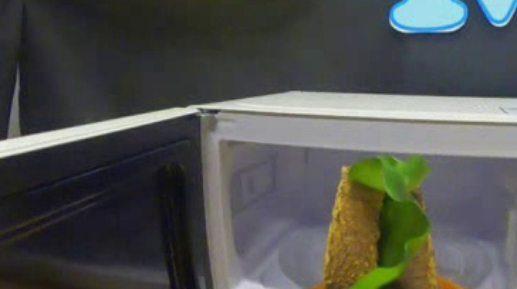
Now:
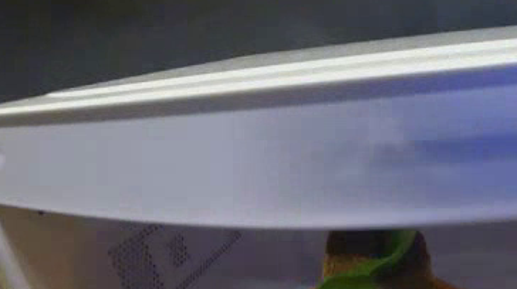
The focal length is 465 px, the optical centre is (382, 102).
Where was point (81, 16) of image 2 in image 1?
[174, 39]
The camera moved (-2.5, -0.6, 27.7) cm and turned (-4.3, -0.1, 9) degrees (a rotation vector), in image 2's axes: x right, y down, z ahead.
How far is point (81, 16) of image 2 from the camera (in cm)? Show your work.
In image 1: (174, 39)
Lens distortion: too large to triangulate
Depth ≈ 46.0 cm
